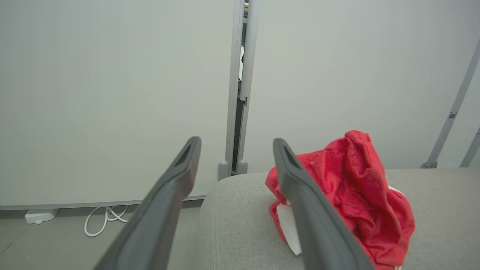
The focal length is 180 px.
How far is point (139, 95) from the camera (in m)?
0.58
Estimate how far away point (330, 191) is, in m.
0.21
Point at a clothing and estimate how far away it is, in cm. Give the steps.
Pixel: (356, 187)
Edges: (330, 143), (406, 253)
Size in pixels = √((406 − 330)² + (253 − 143)²) = 134 px
Physical size ≈ 16.0 cm
Distance = focal length × physical size ÷ size in pixels = 180 × 16.0 ÷ 134 = 21.5 cm
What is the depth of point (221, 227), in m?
0.32
